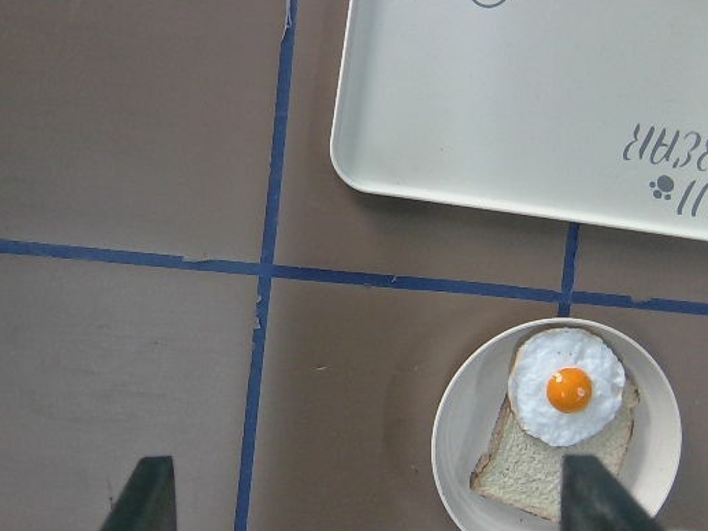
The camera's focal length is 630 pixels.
Right or left? Which way must the fried egg be moved for it to appear horizontally centred in the photo? Return JSON. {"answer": "left"}
Is the fried egg too wide to fit between the fingers when they open to 20 cm? Return JSON. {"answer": false}
Which way sideways should the bread move so that it sits halfway across the photo horizontally? Return JSON. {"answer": "left"}
